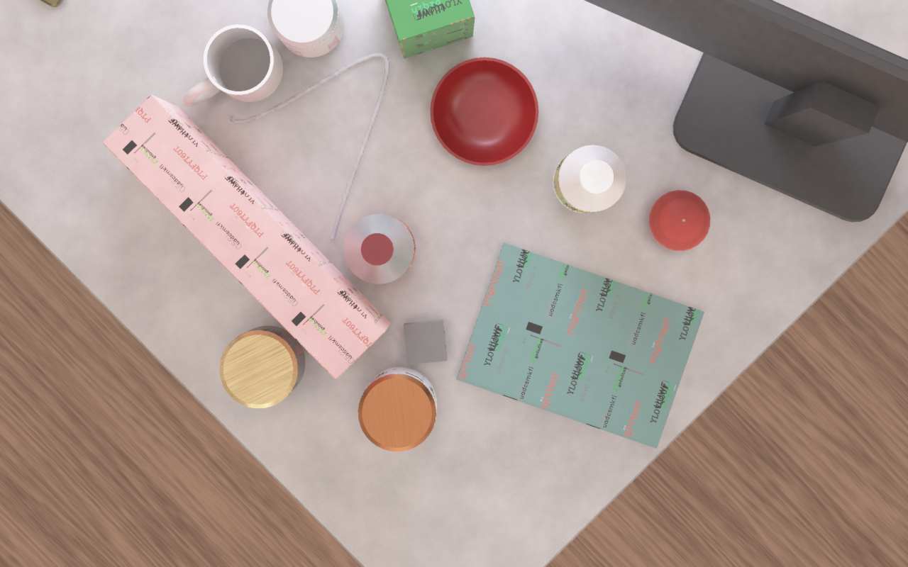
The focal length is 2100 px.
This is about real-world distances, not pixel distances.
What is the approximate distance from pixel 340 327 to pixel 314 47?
0.909 feet

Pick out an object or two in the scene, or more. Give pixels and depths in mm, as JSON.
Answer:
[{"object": "can", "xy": [398, 409], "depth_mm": 1982}, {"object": "box", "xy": [247, 234], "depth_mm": 1902}]

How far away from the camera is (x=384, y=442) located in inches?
78.07

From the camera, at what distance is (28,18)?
2083 mm

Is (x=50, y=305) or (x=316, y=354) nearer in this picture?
(x=316, y=354)

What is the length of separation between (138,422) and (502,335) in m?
0.94

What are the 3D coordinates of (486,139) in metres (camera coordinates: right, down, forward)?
(0.033, -0.142, 2.082)

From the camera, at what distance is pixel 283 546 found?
287.4 centimetres

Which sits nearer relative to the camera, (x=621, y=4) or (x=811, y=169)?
(x=621, y=4)

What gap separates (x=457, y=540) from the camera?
6.875ft

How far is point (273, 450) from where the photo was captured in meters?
2.09

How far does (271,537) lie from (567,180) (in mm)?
1087

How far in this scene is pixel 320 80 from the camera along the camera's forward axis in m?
2.08

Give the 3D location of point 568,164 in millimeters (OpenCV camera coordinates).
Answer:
(106, -111, 1949)

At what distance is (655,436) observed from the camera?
6.817ft

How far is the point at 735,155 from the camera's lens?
207.7cm

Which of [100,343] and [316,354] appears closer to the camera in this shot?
[316,354]

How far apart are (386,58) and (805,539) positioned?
3.679 feet
